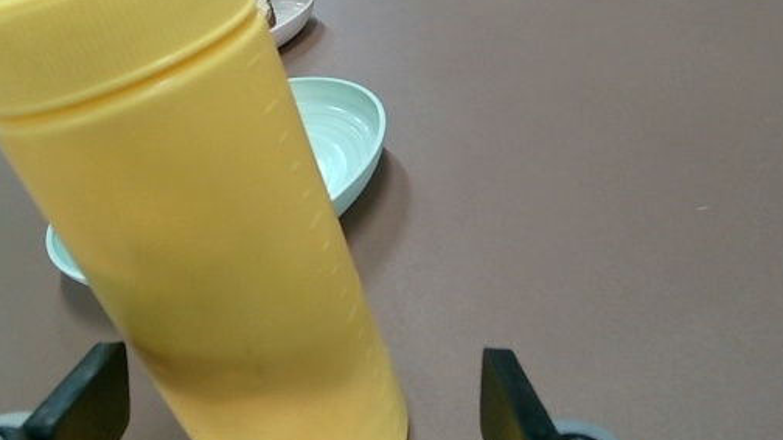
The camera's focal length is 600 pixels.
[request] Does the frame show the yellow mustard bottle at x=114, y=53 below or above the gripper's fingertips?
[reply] above
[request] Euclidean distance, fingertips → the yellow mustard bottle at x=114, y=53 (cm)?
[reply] roughly 10 cm
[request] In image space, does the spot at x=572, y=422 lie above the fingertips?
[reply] no
